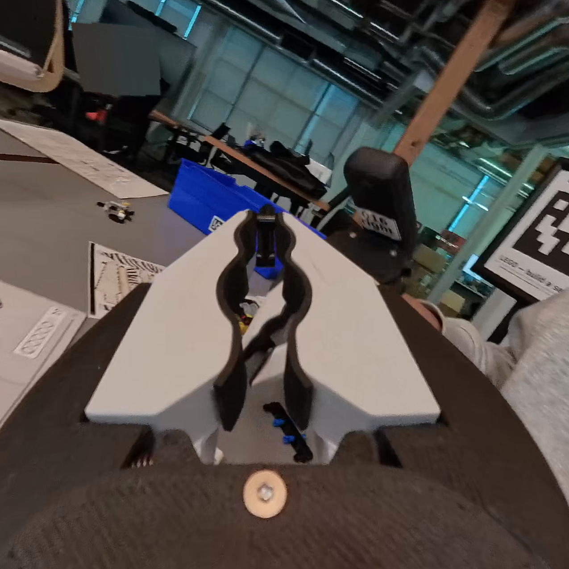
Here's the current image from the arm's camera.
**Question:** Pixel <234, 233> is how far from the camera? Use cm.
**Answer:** 11 centimetres

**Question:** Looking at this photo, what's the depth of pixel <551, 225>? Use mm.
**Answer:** 775 millimetres

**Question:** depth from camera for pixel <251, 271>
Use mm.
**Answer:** 622 millimetres

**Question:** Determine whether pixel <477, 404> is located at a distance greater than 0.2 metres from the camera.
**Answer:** no

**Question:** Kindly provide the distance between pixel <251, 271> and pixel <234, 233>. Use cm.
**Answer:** 51 centimetres

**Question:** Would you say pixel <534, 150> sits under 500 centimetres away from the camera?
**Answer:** yes

